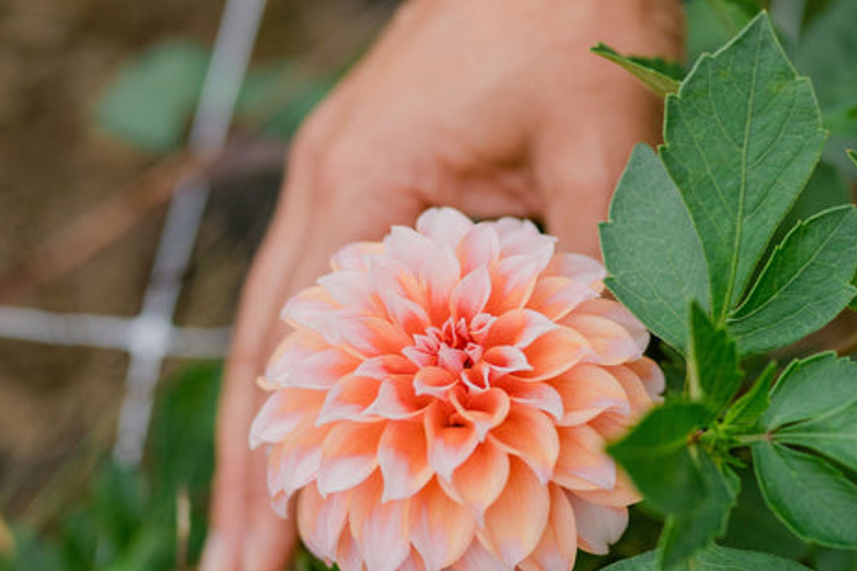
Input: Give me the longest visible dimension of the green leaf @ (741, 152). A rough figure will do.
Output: 6 centimeters
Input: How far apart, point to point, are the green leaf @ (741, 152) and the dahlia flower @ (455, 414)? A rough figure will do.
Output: 8 centimeters
